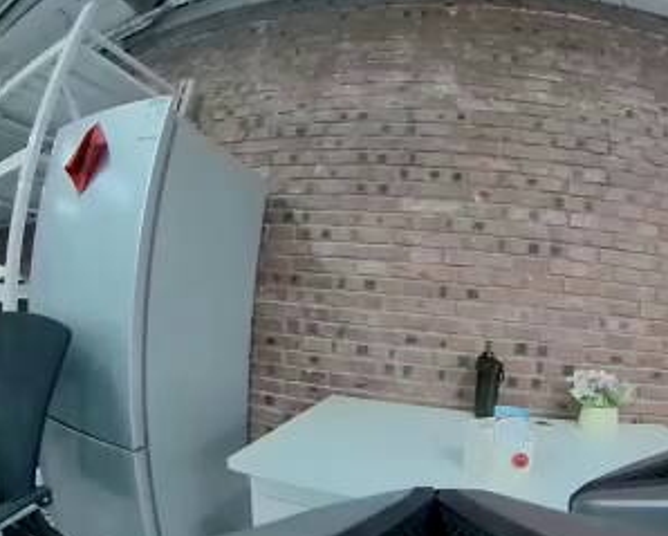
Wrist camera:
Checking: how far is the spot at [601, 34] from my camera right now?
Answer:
Roughly 100.9cm.
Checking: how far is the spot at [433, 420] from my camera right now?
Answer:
Roughly 88.2cm.
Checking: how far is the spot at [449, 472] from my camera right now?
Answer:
Roughly 56.1cm.
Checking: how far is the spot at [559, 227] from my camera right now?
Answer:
Roughly 97.6cm.
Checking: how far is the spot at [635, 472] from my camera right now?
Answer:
Roughly 9.3cm.
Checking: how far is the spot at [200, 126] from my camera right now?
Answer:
Roughly 154.4cm.
